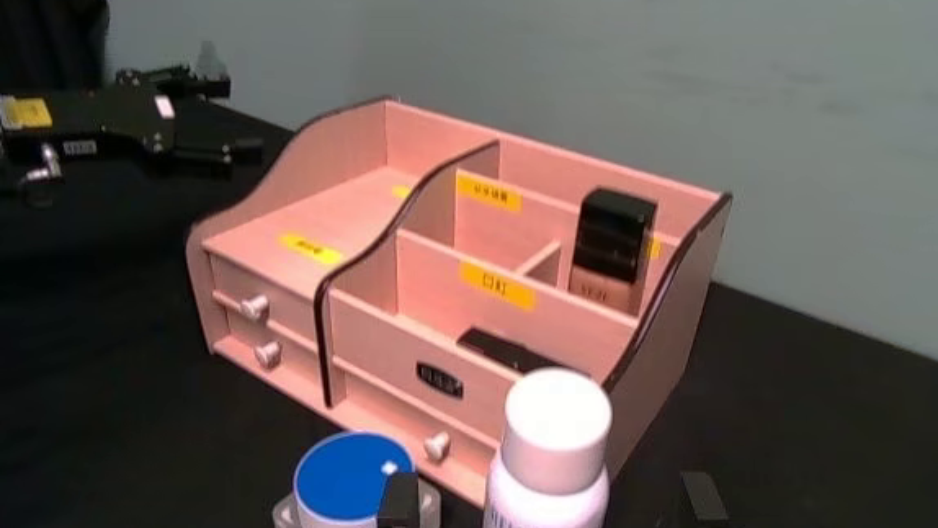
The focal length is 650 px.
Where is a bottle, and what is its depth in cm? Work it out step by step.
Position in the image: (546, 481)
Edges: (485, 495), (606, 508)
Apparent size = sqrt((606 - 485)**2 + (508 - 495)**2) = 122 px
Actual size ~ 3.8 cm
Depth = focal length * actual size / apparent size = 650 * 3.8 / 122 = 20.2 cm
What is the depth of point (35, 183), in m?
0.39
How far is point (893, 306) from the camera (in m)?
0.51
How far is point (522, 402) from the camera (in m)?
0.20
